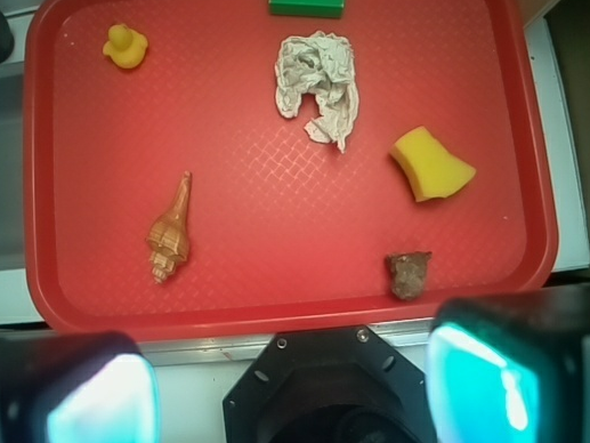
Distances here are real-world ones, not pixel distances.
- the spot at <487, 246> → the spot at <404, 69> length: 0.165 m
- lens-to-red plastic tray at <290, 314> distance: 0.287 m
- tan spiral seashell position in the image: <170, 233>
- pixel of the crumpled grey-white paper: <316, 85>
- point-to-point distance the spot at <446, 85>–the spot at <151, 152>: 0.258 m
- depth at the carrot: no carrot in this image
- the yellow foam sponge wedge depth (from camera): 0.296 m
